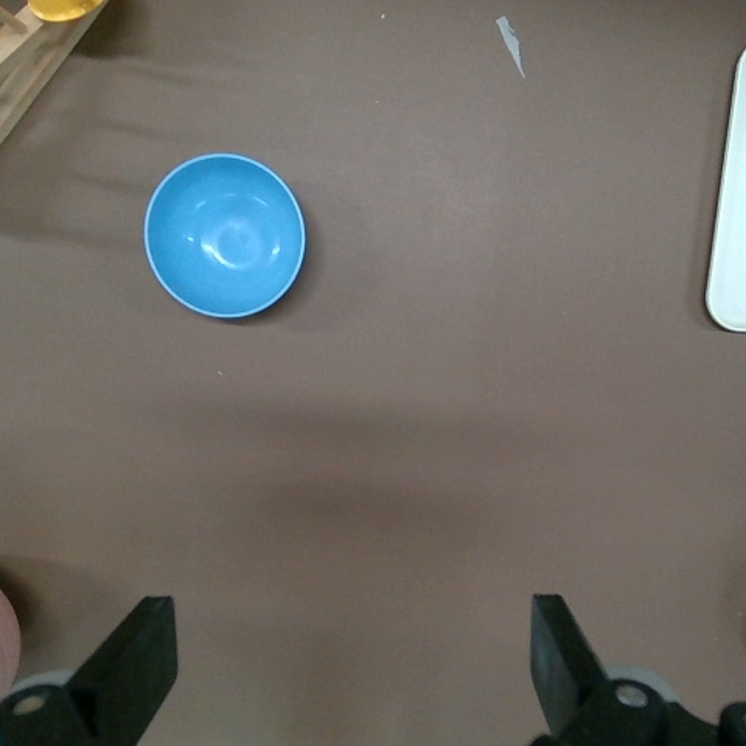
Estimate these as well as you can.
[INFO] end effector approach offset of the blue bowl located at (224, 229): 39 cm
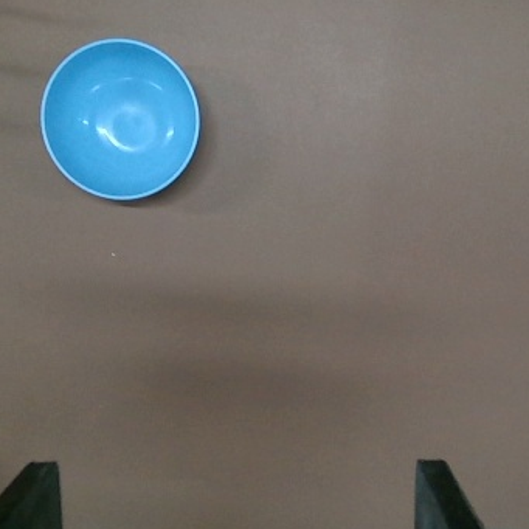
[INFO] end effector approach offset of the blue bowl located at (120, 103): 39 cm
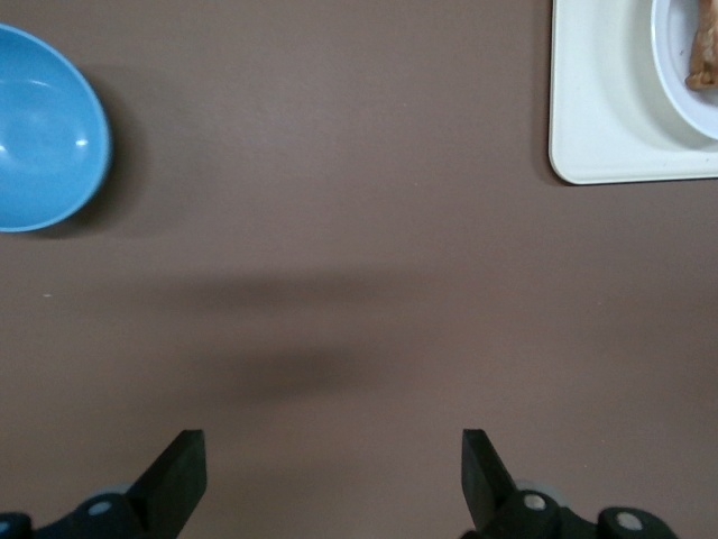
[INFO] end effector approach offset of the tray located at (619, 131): 28 cm
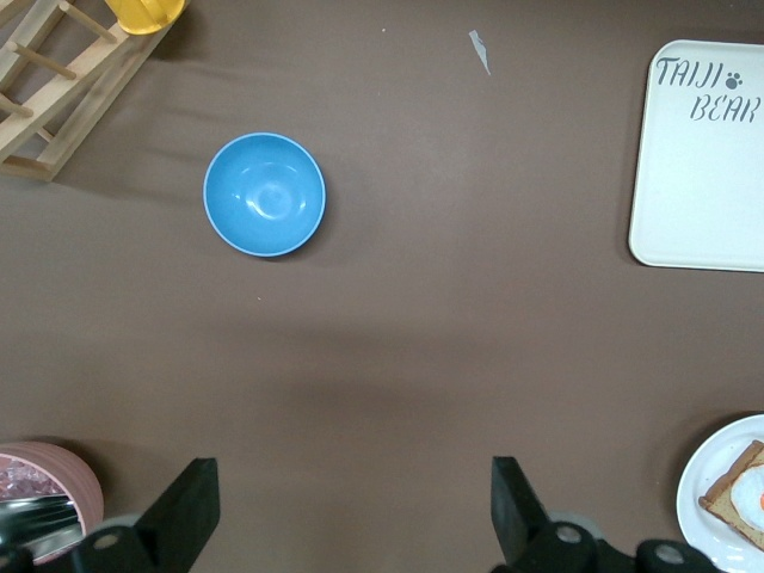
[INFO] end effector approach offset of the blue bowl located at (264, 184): 39 cm
